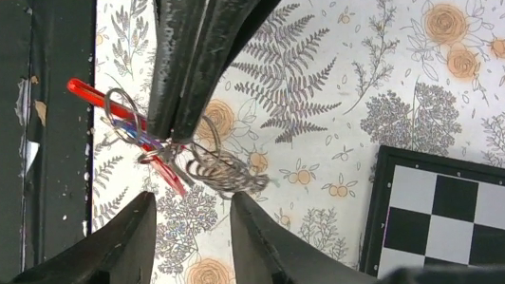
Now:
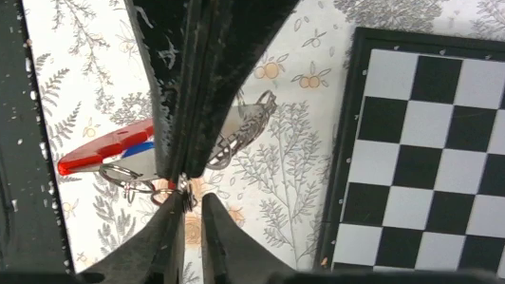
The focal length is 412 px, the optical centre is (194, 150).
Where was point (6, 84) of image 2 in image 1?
[64, 163]
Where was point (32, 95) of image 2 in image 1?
[85, 176]
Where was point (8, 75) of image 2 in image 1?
[67, 156]
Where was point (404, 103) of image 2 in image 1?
[427, 216]
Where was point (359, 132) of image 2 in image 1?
[385, 240]
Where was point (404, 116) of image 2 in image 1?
[428, 229]
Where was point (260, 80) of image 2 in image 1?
[293, 184]
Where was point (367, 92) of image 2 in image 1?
[392, 203]
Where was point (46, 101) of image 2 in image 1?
[96, 182]
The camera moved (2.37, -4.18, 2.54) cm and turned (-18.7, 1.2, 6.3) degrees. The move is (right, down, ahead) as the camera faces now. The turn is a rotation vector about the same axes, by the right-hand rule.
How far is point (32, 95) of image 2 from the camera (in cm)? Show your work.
In image 1: (85, 176)
Lens distortion: small
Corrected for the turn = (85, 176) rotated by (18.7, -1.2, -6.3) degrees = (68, 52)
Disparity in y = 52 - 95 = -43 px
Pixels from centre = 52 - 150 = -98 px
Depth = (focal length * move down - pixels from centre * move ahead) / disparity = (412 * (-4.18) - (-98) * 2.54) / (-43) = (-1722.16 - (-248.92)) / (-43) = -1473.24 / (-43) = 34.3 cm
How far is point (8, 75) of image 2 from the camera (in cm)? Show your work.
In image 1: (67, 156)
Lens distortion: small
Corrected for the turn = (67, 156) rotated by (18.7, -1.2, -6.3) degrees = (45, 33)
Disparity in y = 33 - 75 = -42 px
Pixels from centre = 33 - 150 = -117 px
Depth = (focal length * move down - pixels from centre * move ahead) / disparity = (412 * (-4.18) - (-117) * 2.54) / (-42) = (-1722.16 - (-297.18)) / (-42) = -1424.98 / (-42) = 33.9 cm
